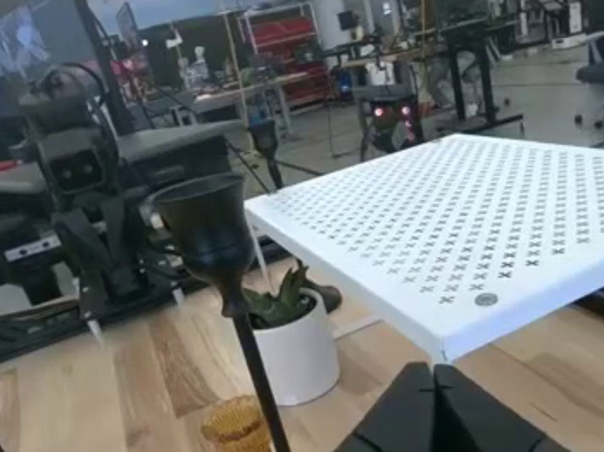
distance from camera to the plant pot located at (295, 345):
44.3 cm
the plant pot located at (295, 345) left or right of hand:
left
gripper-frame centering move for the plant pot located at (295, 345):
7.6 cm left, 14.0 cm down
